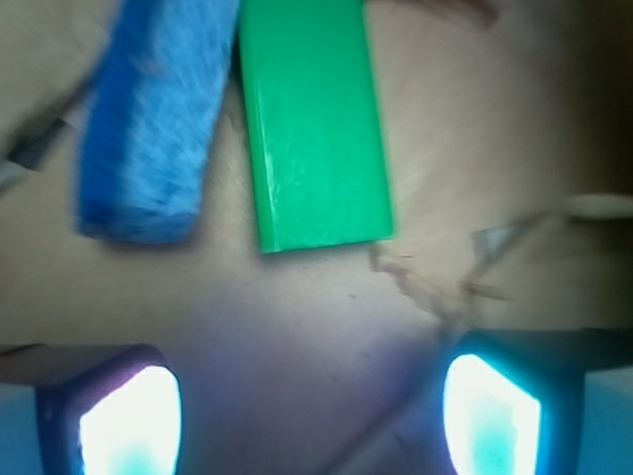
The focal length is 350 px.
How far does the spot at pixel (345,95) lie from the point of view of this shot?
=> It's 3.0 inches away.
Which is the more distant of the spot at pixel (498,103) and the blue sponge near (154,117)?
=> The spot at pixel (498,103) is farther.
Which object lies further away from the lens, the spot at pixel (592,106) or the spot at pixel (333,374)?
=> The spot at pixel (592,106), by depth.
